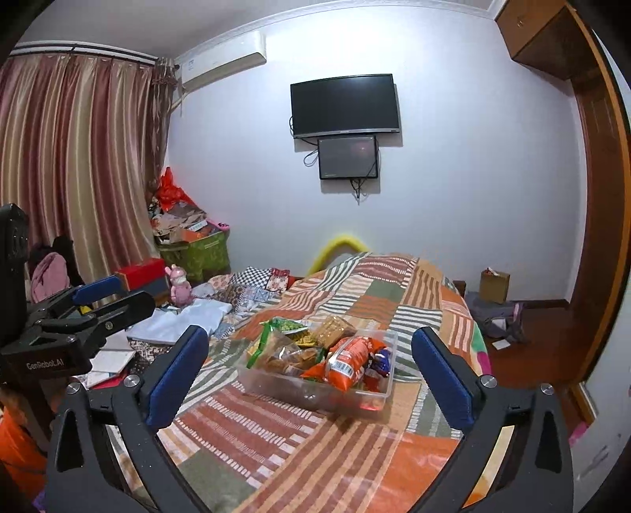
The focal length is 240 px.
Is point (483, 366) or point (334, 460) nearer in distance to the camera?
point (334, 460)

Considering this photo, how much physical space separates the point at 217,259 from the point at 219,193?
573 millimetres

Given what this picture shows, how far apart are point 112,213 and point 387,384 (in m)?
2.01

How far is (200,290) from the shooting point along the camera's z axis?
4.012 feet

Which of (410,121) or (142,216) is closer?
(410,121)

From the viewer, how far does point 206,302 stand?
43.55 inches

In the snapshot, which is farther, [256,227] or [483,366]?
[256,227]

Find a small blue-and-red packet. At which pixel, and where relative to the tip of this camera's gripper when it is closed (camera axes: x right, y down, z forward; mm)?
(380, 361), offset (113, 121, 224)

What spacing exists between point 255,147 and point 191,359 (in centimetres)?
191.4

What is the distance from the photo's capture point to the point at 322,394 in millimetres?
332

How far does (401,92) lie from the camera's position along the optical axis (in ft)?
4.20

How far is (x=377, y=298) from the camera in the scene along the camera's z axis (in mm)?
654

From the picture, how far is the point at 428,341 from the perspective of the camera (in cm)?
9.3

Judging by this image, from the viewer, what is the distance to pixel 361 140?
1421mm

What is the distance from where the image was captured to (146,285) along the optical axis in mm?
1087

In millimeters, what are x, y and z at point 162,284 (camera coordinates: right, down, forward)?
(-810, 125, 1177)

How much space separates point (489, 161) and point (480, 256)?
69.5 cm

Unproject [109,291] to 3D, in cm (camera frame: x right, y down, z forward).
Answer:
(-20.1, 2.9, 18.4)
